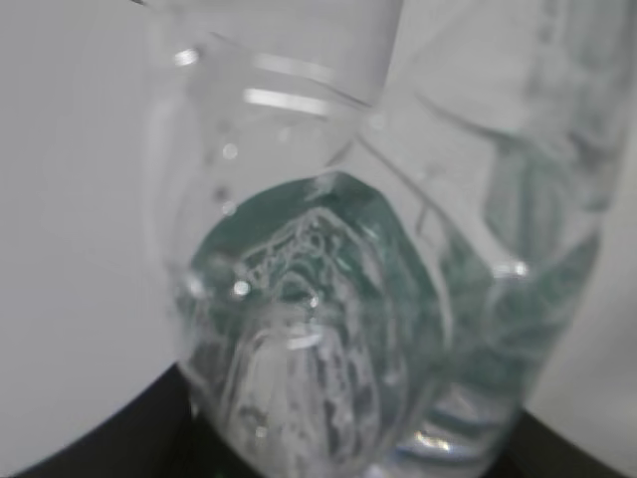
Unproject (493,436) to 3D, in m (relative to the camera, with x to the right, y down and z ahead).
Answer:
(0.027, 0.033, 0.077)

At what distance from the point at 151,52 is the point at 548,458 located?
0.342m

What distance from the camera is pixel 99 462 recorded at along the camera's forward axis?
0.219ft

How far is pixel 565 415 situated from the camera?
19.9cm

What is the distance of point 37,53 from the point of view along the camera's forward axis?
15.04 inches

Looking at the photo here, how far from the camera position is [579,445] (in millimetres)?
186

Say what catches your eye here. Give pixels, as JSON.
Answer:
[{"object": "bottle", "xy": [328, 329]}]

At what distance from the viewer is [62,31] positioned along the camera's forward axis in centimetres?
39.0

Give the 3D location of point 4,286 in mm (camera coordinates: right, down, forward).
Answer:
(-212, 43, 333)

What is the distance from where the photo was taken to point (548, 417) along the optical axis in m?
0.205

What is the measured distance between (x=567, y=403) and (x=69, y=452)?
0.193 metres

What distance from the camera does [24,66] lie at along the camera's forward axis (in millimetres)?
379

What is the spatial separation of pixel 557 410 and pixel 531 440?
150mm

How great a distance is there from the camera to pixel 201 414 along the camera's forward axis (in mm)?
91
